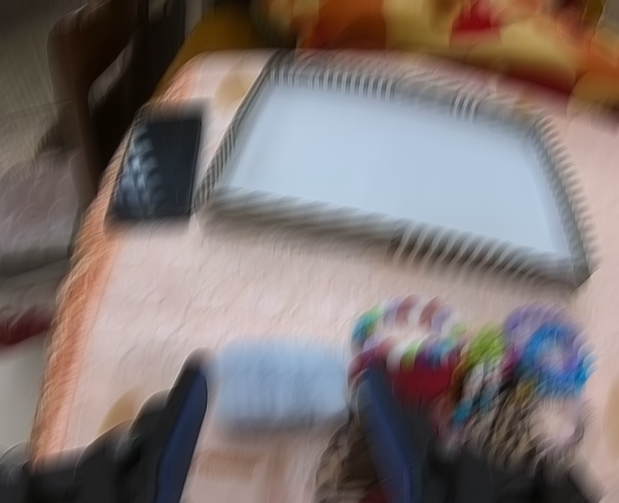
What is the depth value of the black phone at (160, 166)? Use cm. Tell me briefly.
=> 32.1 centimeters or so.
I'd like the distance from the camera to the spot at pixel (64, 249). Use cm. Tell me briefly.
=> The spot at pixel (64, 249) sits about 61.0 centimeters away.
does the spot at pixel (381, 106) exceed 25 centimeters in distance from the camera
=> yes
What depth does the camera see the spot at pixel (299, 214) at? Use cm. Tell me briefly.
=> It's 26.4 centimeters away.
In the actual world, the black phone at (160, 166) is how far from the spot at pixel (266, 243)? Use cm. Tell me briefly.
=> Looks like 12.9 centimeters.
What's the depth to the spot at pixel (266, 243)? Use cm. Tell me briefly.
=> Somewhere near 28.8 centimeters.
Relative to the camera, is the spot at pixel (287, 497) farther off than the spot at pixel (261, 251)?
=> no
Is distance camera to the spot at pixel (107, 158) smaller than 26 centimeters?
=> no
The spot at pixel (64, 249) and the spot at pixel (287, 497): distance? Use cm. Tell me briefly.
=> Best guess: 63.6 centimeters.
